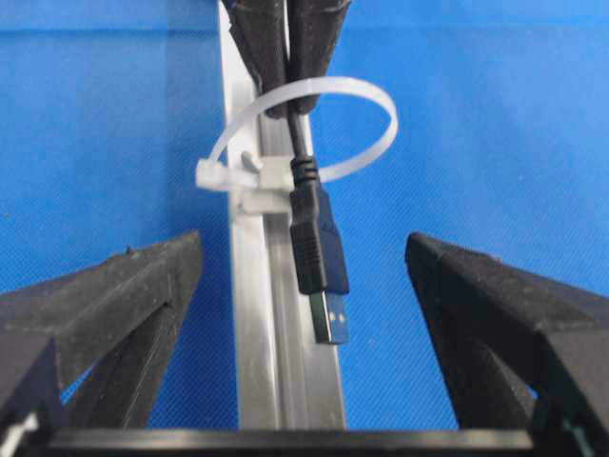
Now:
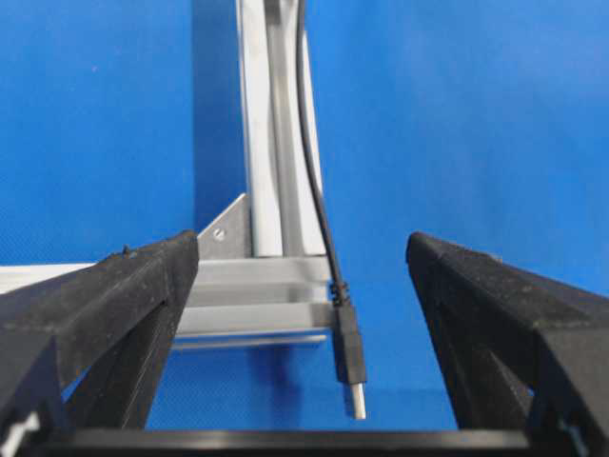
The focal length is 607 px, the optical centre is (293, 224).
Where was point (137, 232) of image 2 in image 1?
out of view
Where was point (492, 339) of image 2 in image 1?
on the gripper
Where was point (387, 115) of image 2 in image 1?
hidden
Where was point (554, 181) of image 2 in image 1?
out of view
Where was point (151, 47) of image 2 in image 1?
hidden
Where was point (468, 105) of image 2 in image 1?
hidden
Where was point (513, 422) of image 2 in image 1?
on the gripper
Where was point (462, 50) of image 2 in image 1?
[569, 227]
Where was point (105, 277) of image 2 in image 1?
on the gripper
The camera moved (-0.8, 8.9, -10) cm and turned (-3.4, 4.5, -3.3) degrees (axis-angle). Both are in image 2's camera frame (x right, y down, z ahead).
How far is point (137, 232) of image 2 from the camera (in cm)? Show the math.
In image 1: out of view, so can't triangulate
Estimated depth ≈ 26.3 cm
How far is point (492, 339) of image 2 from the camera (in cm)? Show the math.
In image 1: it moves with the camera, so can't triangulate
Estimated depth ≈ 10.2 cm
